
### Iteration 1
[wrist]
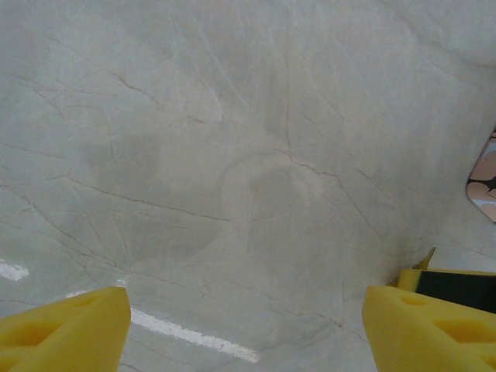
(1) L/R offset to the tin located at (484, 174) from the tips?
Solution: It's 18.4cm right.

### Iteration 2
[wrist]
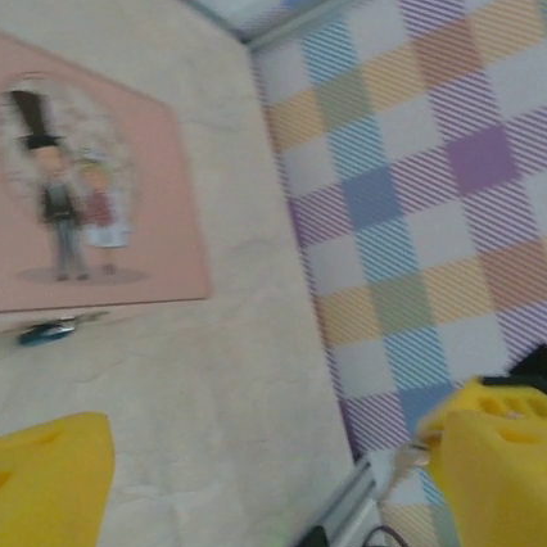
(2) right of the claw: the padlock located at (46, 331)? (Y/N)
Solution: N.
